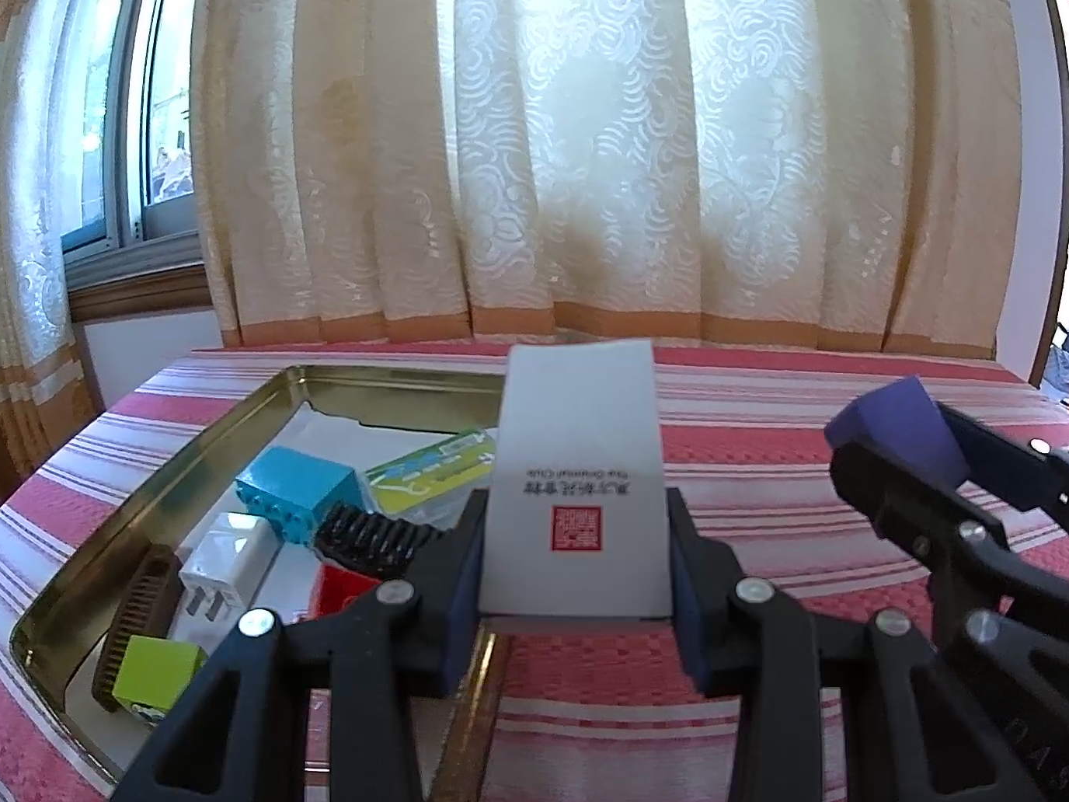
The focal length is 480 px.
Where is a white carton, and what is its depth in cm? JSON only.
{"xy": [581, 473], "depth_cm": 10.7}
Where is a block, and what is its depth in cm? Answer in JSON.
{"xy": [896, 427], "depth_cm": 11.1}
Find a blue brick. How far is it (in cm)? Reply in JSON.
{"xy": [297, 493], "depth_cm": 20.0}
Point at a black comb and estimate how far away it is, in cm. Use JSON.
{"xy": [375, 539], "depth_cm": 16.4}
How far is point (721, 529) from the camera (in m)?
0.246
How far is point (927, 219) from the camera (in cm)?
42.6
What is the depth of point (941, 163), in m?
0.389
